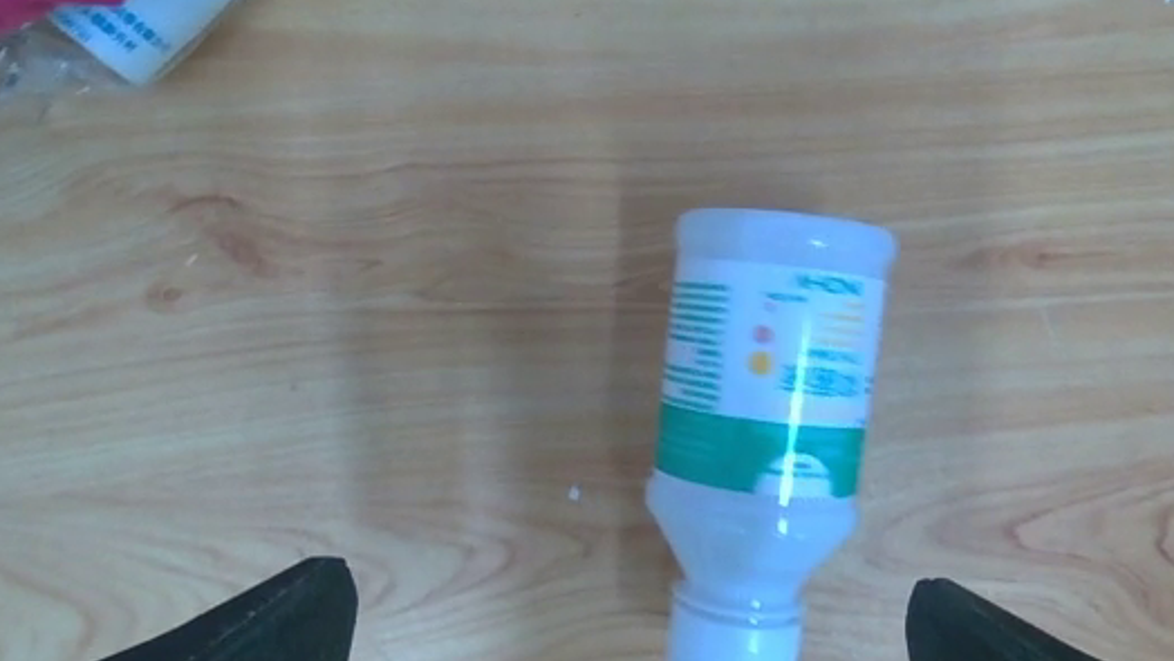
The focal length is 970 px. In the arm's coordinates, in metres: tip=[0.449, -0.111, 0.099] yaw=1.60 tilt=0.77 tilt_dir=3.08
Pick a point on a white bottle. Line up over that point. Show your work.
White bottle: pixel (776, 326)
Going straight down, the gripper lands at: (600, 508)
Gap right in the image ≈ 0.031 m
Gap up in the image ≈ 0.042 m
Image right, in the arm's axes = (cos(yaw), sin(yaw)) = (cos(1.60), sin(1.60)) = (-0.029, 1.000)
Image up, in the arm's axes = (-sin(yaw), cos(yaw)) = (-1.000, -0.029)
Move = gap right * image right + gap up * image up = 0.031 * (-0.029, 1.000) + 0.042 * (-1.000, -0.029) = (-0.043, 0.030) m
Goal = tip + move = (0.449, -0.111) + (-0.043, 0.030) = (0.406, -0.081) m
Distance to move = sqrt((-0.043)^2 + 0.030^2) = 0.052 m
Lined up before moving (within 0.02 m)? 0.052 >= 0.02, so no
